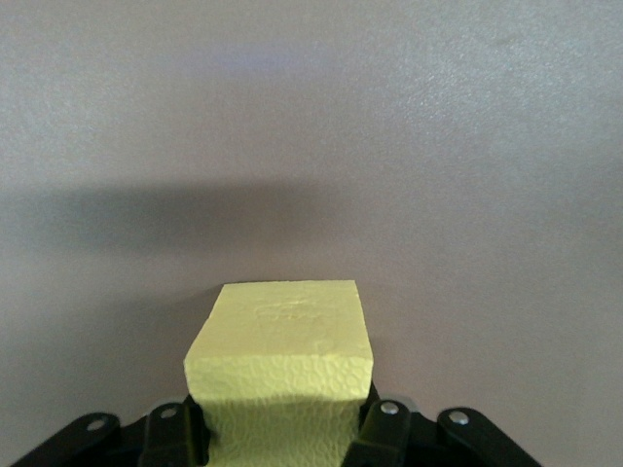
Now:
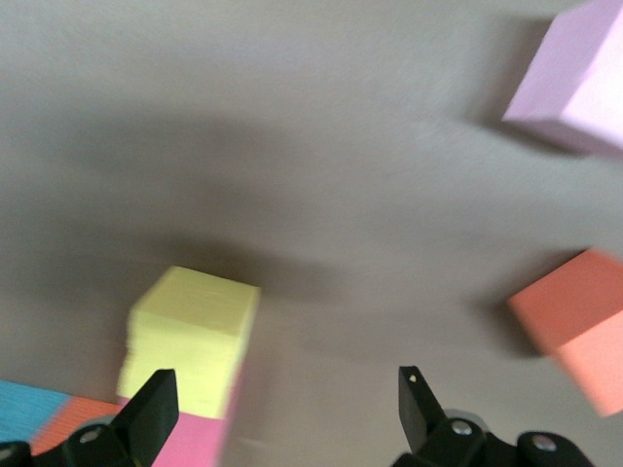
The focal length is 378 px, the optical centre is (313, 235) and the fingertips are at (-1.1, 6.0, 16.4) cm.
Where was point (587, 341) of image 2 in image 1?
out of view
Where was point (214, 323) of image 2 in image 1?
[316, 344]
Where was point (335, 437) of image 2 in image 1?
out of view
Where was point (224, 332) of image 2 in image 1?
[339, 354]
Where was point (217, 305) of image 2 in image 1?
[308, 316]
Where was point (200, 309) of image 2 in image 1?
[284, 331]
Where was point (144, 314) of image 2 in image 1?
[197, 363]
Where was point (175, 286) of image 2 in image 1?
[233, 310]
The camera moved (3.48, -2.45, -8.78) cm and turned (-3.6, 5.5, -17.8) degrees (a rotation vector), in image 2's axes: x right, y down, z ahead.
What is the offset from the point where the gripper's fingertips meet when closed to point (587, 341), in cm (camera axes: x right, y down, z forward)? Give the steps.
In image 1: out of view, so can't triangulate
Estimated depth ≈ 20.6 cm
Right of the camera ≈ 15.1 cm
Down from the camera ≈ 5.9 cm
Offset = (right, down, depth) − fingertips = (15.1, 5.9, 20.6) − (-1.1, 6.0, 16.4) = (16.2, -0.1, 4.2) cm
If I closed now, would that point be between the fingertips? no
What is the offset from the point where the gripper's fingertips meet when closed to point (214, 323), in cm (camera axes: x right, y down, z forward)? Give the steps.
In image 1: (316, 344)
Lens distortion: small
Without the rotation = (316, 344) rotated by (3.6, -5.5, 17.8) degrees = (251, 310)
Shift in x = 251 − 214 = 37 px
Pixels from centre = 251 − 313 = -62 px
Depth = (focal length × move right − pixels from centre × move ahead) ÷ shift = (378 × 3.48 − (-62) × (-8.78)) ÷ 37 = (1315.44 − 544.36) ÷ 37 = 771.08 ÷ 37 = 20.8 cm
Right of the camera = (x − centre x) × depth ÷ focal length = (214 − 313) × 20.8 ÷ 378 = -5.4 cm
Down from the camera = (y − centre y) × depth ÷ focal length = (323 − 235) × 20.8 ÷ 378 = 4.8 cm
Offset = (right, down, depth) − fingertips = (-5.4, 4.8, 20.8) − (-1.1, 6.0, 16.4) = (-4.3, -1.2, 4.4) cm
If I closed now, would that point be between the fingertips? no
